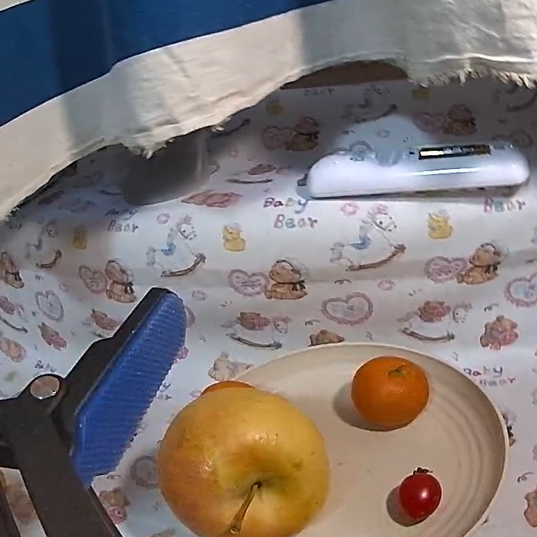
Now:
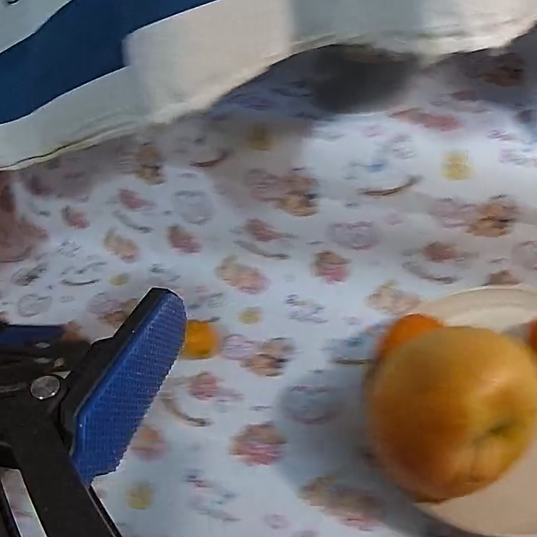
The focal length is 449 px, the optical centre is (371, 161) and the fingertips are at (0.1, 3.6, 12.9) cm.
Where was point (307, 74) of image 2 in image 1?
[114, 175]
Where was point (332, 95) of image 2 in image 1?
[130, 190]
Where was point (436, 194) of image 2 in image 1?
[224, 267]
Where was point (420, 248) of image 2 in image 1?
[235, 319]
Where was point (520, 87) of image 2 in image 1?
[316, 149]
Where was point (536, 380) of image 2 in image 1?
[311, 434]
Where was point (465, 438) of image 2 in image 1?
[222, 494]
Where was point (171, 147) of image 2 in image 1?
[21, 253]
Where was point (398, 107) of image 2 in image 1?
[194, 191]
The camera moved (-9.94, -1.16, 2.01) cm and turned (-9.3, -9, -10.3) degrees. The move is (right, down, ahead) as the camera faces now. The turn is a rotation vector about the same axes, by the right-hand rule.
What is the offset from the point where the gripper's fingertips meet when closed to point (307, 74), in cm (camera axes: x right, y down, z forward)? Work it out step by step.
In image 1: (114, 175)
Lens distortion: too large to triangulate
Depth by eye ~ 32.1 cm
Right of the camera ~ -4.7 cm
Down from the camera ~ -6.4 cm
From the fingertips = (right, down, depth) - fingertips = (-4.7, -6.4, 32.1) - (0.1, 3.6, 12.9) = (-4.8, -10.0, 19.2) cm
Would the fingertips close on that exact spot? no
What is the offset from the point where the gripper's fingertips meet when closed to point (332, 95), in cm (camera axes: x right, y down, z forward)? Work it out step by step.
In image 1: (130, 190)
Lens distortion: too large to triangulate
Depth by eye ~ 30.9 cm
Right of the camera = (x - centre x) * depth / focal length = (332 - 371) * 30.9 / 449 = -2.7 cm
Down from the camera = (y - centre y) * depth / focal length = (95 - 161) * 30.9 / 449 = -4.5 cm
From the fingertips = (right, down, depth) - fingertips = (-2.7, -4.5, 30.9) - (0.1, 3.6, 12.9) = (-2.8, -8.1, 18.0) cm
Would the fingertips close on that exact spot? no
